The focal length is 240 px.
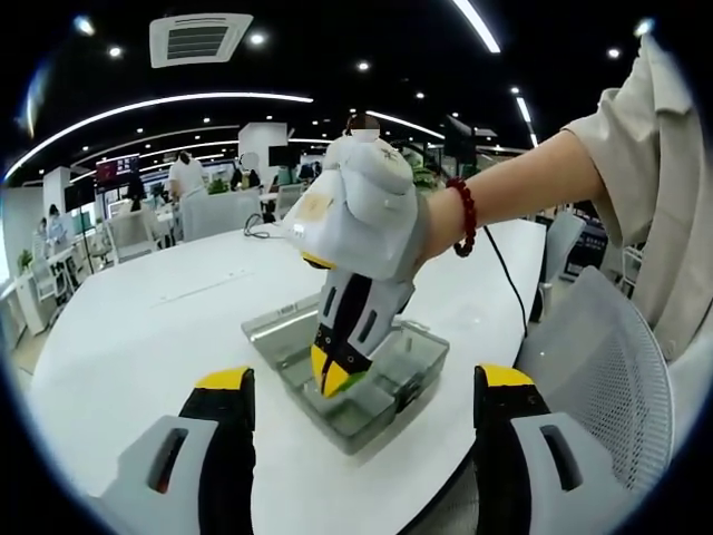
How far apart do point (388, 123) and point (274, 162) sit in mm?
3091

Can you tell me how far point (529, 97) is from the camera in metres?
2.822

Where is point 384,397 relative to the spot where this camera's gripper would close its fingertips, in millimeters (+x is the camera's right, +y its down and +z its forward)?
(21, 85, 114)

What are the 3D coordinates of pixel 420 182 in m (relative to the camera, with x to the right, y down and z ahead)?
(0.184, -0.266, 0.693)

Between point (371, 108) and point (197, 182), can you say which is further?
point (371, 108)

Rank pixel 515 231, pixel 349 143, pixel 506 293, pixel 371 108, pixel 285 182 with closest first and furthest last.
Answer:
pixel 349 143, pixel 506 293, pixel 515 231, pixel 285 182, pixel 371 108

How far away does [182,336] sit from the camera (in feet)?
0.979

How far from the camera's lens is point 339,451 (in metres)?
0.166

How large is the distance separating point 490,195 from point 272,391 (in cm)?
29.4

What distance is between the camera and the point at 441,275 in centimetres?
53.3

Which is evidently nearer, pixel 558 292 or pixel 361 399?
pixel 361 399

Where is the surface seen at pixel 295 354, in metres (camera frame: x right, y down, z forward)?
(-0.074, 0.098, 0.242)

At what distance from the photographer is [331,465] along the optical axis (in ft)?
0.497

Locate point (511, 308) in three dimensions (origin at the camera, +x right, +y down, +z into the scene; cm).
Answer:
(29.0, 8.0, 38.4)

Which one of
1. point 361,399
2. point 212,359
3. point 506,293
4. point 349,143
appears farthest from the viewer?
point 506,293

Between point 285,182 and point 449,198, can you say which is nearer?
point 449,198

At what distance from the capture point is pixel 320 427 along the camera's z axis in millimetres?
191

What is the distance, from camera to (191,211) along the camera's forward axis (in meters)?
0.911

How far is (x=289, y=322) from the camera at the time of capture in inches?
12.40

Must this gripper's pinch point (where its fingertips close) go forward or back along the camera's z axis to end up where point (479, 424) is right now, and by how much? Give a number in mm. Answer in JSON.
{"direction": "back", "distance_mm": 48}

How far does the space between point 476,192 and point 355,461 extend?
24.9 cm

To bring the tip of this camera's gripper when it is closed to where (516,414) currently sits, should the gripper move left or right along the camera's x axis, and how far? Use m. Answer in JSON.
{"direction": "right", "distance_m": 0.052}

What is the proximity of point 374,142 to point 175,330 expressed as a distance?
43.2cm

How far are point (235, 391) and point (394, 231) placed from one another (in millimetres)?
110

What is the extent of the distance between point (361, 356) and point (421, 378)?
0.085 meters

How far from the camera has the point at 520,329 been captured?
0.322 meters

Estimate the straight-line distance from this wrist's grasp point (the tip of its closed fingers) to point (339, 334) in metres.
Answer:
0.073
